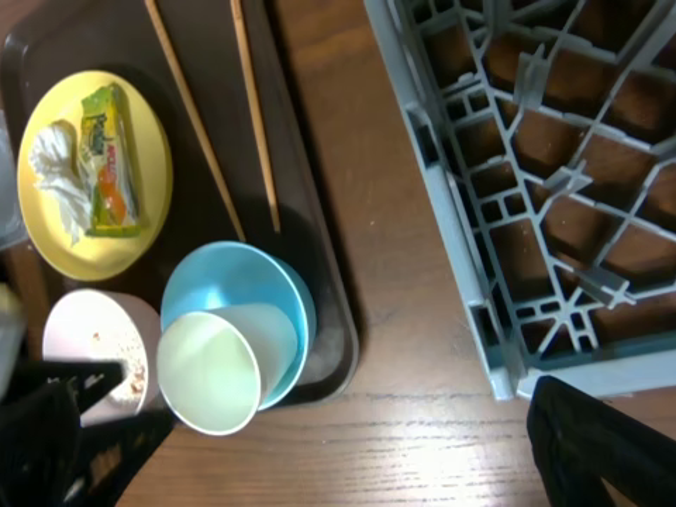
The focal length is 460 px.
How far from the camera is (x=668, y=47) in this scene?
0.864ft

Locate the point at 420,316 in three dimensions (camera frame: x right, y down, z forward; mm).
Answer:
(55, 43, 318)

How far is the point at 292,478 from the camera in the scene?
0.358 metres

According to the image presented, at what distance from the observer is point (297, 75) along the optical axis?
336 millimetres

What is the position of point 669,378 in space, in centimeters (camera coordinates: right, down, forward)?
(17.0, 6.4, 25.2)

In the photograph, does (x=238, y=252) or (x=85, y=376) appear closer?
(x=85, y=376)

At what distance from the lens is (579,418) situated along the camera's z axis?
0.272ft

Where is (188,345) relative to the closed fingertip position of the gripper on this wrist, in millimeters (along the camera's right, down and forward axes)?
(-87, 25, 191)

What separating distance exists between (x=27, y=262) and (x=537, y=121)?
477 mm

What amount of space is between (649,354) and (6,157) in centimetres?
56.1

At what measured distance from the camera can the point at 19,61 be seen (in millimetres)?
426

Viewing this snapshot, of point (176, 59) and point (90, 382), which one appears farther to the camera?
point (176, 59)

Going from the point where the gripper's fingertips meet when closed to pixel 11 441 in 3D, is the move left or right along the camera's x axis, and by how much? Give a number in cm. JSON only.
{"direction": "left", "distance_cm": 4.4}

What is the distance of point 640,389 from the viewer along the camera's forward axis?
255mm

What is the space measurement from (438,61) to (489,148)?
0.066 meters

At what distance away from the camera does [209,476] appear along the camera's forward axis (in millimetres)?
385

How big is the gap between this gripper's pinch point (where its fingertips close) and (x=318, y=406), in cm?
26.3

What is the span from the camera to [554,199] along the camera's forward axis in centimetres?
27.9

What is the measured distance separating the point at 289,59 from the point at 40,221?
0.949ft

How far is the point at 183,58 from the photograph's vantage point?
14.32 inches

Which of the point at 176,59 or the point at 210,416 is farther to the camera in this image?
the point at 176,59

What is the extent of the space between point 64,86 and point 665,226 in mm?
465

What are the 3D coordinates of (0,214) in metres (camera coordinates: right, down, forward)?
(-0.336, -0.039, 0.422)

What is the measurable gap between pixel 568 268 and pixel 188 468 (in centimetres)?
34.1

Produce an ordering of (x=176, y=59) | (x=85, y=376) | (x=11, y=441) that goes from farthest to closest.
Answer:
(x=176, y=59), (x=85, y=376), (x=11, y=441)

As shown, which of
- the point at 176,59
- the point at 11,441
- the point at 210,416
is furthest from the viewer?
the point at 176,59

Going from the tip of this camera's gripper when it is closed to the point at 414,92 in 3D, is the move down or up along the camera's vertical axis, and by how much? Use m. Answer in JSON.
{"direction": "up", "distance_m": 0.109}
